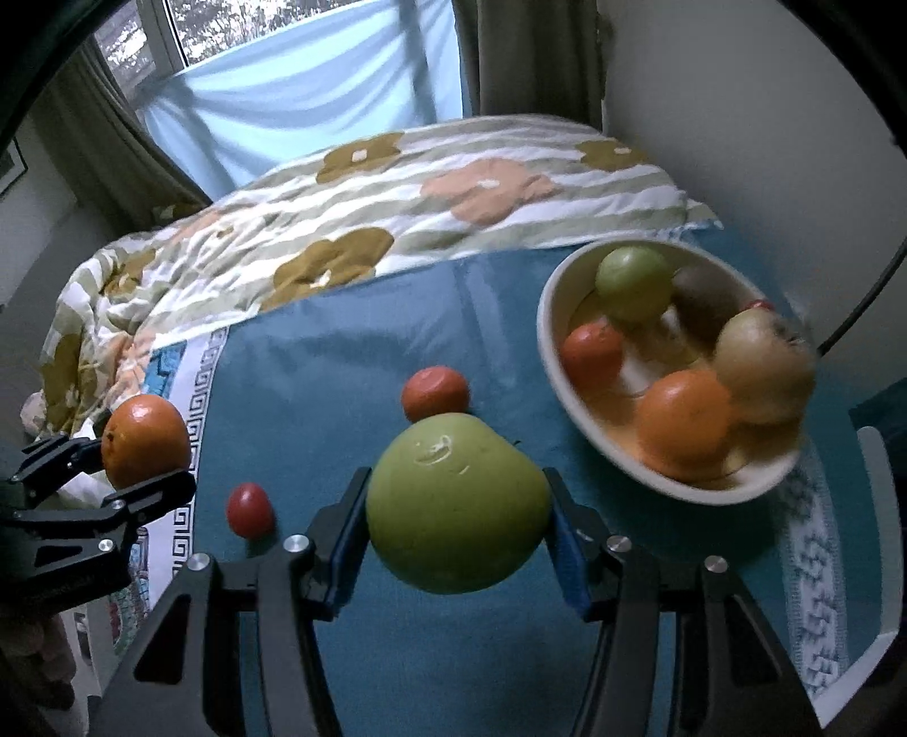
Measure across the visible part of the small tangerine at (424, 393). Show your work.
True size ≈ 3.8 cm
Endpoints: (400, 398), (468, 385)
Size in pixels = √((468 - 400)² + (398 - 385)²) = 69 px
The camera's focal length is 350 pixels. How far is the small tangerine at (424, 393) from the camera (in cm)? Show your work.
Depth = focal length × true size / size in pixels = 350 × 3.8 / 69 = 19.3 cm
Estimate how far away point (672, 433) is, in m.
0.139
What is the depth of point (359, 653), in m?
0.140
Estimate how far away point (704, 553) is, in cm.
14.0
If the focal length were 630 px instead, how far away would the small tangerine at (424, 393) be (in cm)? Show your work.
Depth = focal length × true size / size in pixels = 630 × 3.8 / 69 = 34.7 cm
